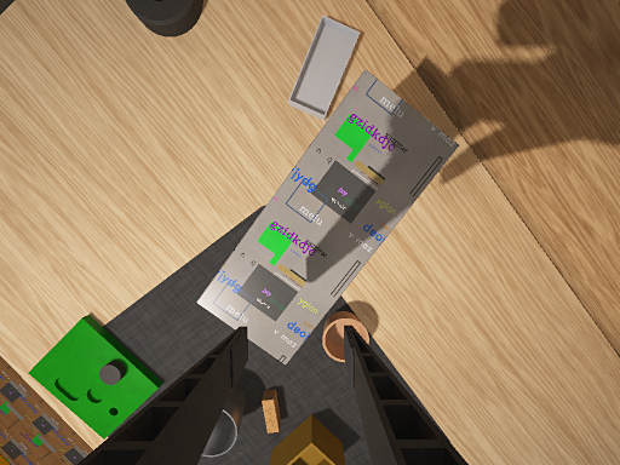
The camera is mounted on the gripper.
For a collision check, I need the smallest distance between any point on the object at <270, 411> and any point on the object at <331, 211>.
6.1 in

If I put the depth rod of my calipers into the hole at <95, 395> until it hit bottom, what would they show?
0.2 in

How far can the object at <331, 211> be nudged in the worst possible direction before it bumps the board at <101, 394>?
9.2 in

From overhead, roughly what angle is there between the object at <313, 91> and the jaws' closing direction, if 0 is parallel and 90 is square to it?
66 deg

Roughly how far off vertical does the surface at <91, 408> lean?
89 deg

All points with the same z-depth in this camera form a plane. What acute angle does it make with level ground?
6 deg

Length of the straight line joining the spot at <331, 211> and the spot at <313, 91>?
8.5 in

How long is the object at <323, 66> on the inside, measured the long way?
4.2 in

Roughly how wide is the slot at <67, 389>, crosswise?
0.8 in

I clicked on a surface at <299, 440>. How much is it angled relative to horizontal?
90 deg

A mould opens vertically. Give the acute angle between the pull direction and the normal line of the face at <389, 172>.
0 deg

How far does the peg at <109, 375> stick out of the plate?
0.4 in

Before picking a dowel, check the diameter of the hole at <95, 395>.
1.0 in

